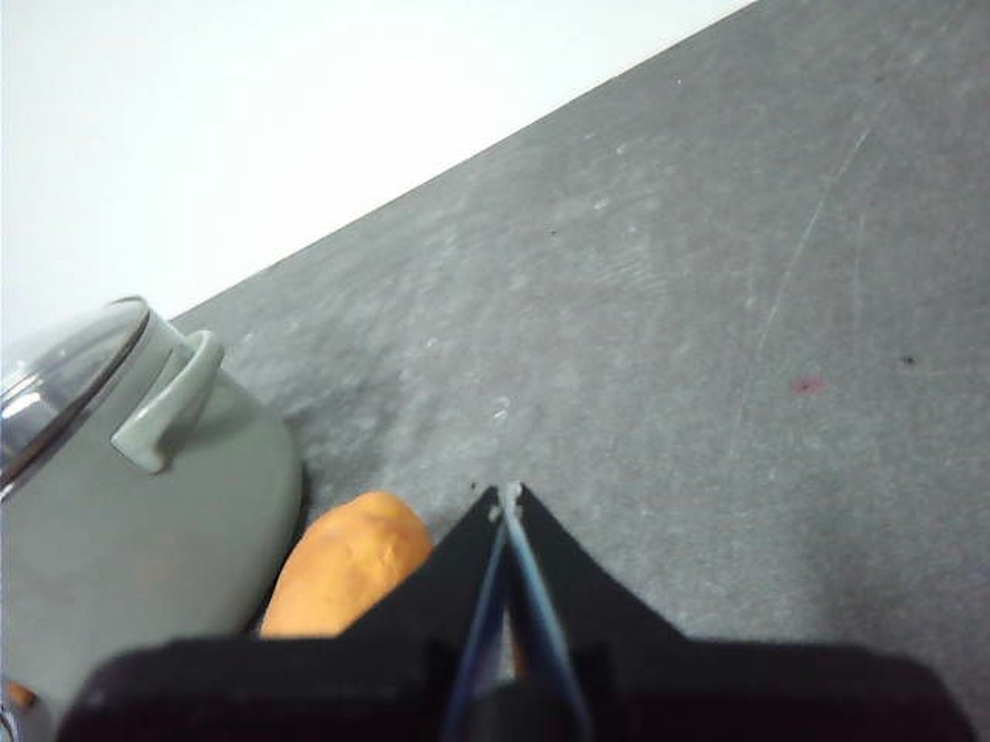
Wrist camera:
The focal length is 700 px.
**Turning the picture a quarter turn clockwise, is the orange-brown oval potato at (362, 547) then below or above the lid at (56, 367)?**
below

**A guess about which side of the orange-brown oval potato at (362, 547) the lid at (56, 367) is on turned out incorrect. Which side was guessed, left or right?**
right

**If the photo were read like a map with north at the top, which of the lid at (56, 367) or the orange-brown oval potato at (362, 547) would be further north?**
the lid

